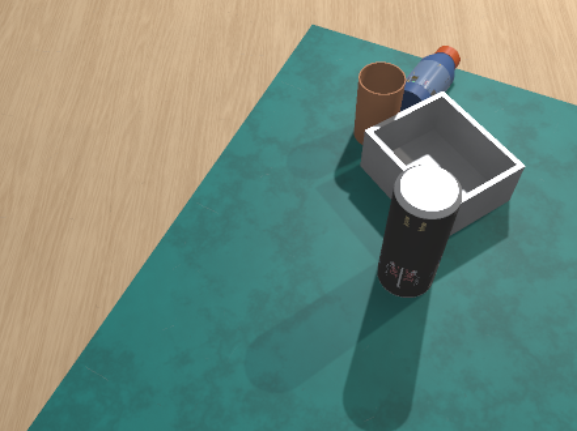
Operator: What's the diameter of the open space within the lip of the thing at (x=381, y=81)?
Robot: 1.7 inches
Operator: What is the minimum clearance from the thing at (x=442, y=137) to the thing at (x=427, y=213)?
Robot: 0.7 inches
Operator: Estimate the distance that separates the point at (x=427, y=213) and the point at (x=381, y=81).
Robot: 9.4 inches
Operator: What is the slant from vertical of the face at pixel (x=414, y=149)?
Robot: 89 degrees
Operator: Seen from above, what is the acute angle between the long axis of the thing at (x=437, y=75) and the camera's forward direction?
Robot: 35 degrees
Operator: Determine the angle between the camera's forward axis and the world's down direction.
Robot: 35 degrees
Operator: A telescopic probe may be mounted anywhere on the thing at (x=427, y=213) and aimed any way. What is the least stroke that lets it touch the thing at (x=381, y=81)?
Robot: 5.1 inches
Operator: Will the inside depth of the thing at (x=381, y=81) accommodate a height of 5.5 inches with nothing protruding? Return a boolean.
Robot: False
